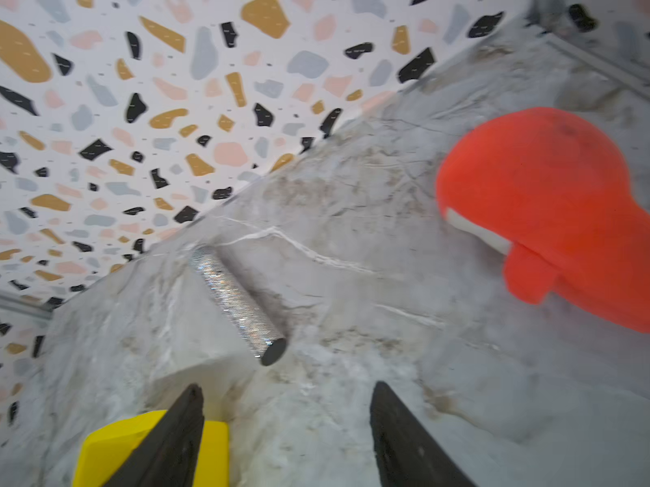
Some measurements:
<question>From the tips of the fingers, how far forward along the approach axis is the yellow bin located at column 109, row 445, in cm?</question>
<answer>Approx. 13.7 cm.</answer>
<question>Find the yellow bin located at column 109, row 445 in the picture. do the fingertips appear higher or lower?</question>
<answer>Higher.</answer>
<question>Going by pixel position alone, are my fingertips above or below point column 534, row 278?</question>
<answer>Below.</answer>
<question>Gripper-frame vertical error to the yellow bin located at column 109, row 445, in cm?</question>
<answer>Down: 28.1 cm.</answer>
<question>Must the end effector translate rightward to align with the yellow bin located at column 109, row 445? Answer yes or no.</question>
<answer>No.</answer>
